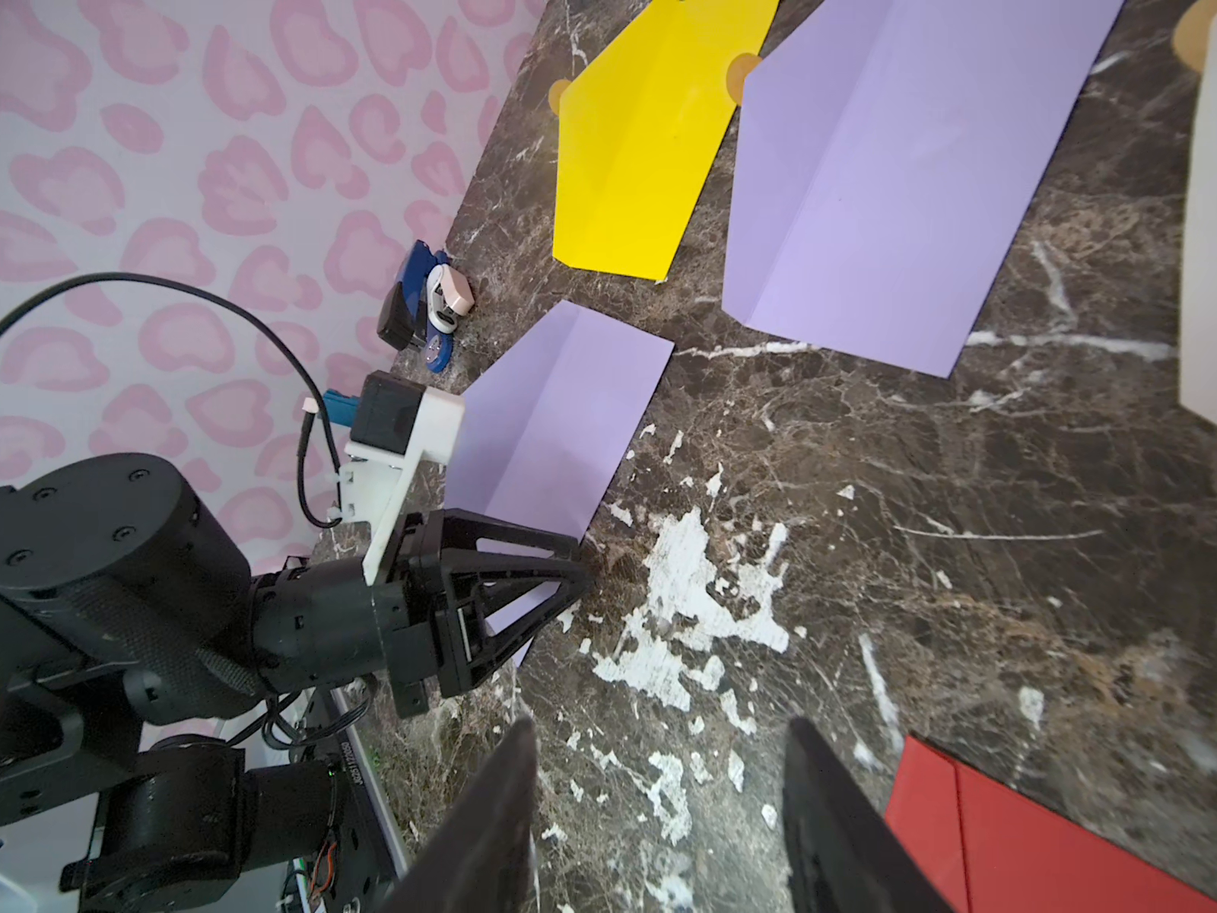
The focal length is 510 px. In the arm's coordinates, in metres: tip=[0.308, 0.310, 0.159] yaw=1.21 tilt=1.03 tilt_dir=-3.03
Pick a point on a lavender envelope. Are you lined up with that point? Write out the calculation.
Lavender envelope: at (907, 106)
Spot straight below the gripper: (883, 723)
Offset right in the picture: about 0.060 m
Offset up in the picture: about 0.269 m
Picture right, in the arm's axes = (cos(yaw), sin(yaw)) = (cos(1.21), sin(1.21)) = (0.353, 0.936)
Picture up, in the arm's axes = (-sin(yaw), cos(yaw)) = (-0.936, 0.353)
Move = offset right * picture right + offset up * picture up = 0.060 * (0.353, 0.936) + 0.269 * (-0.936, 0.353) = (-0.231, 0.151) m
New position = tip + move = (0.308, 0.310) + (-0.231, 0.151) = (0.077, 0.461) m
Length of the move = sqrt((-0.231)^2 + 0.151^2) = 0.276 m
Lined up (within 0.02 m)? 0.276 >= 0.02, so no
